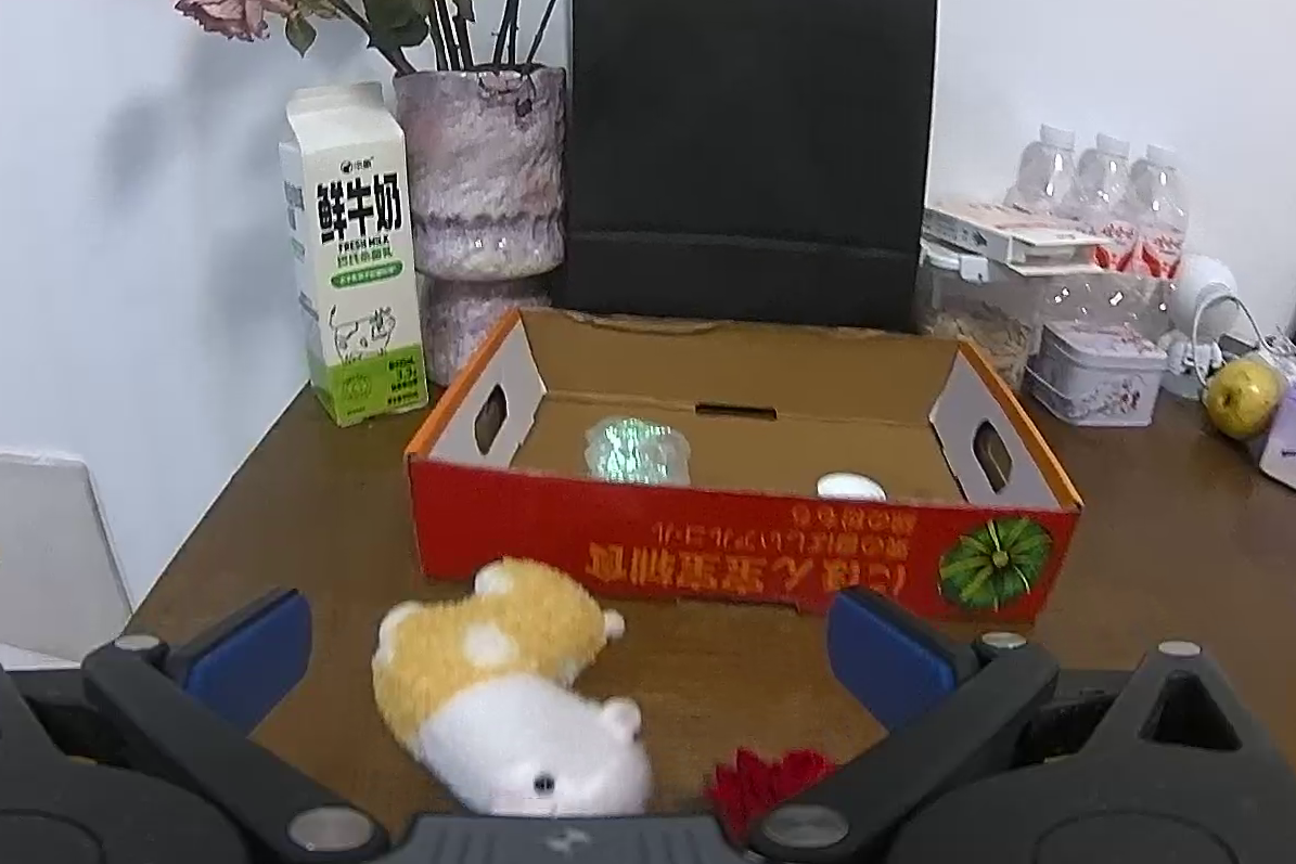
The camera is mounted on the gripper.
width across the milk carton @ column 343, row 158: 3.1 inches
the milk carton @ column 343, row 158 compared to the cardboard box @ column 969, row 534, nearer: the cardboard box
